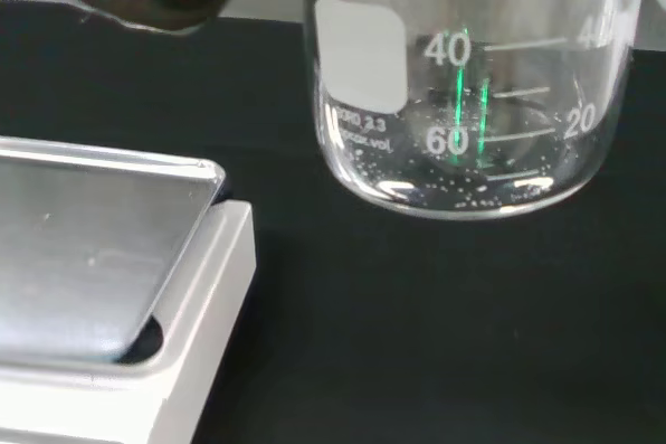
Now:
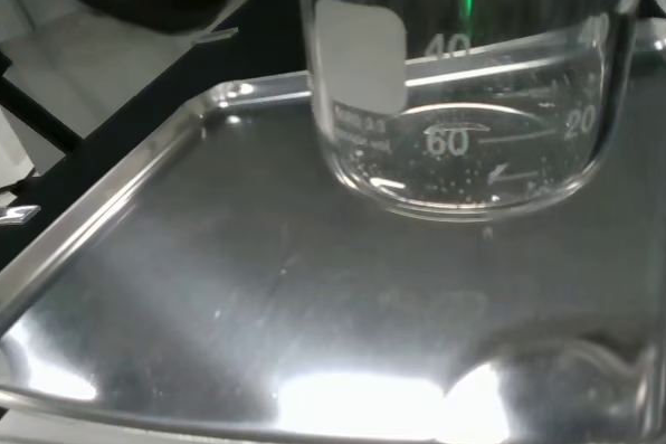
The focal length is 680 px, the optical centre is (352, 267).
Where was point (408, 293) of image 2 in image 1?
[42, 287]
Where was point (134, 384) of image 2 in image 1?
out of view
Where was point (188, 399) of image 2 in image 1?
out of view
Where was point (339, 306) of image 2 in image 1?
[2, 290]
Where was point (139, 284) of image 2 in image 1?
out of view
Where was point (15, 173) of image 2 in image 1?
out of view
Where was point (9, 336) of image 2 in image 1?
out of view
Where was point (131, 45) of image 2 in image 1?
out of view
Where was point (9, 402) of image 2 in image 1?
out of view
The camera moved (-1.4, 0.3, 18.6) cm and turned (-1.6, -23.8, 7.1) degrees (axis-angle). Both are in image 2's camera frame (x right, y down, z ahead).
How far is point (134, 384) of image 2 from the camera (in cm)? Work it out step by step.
Same point in image 1: out of view, so can't triangulate
Depth ≈ 16.3 cm
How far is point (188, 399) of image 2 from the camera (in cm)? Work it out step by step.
Same point in image 1: out of view, so can't triangulate
Depth ≈ 15.4 cm
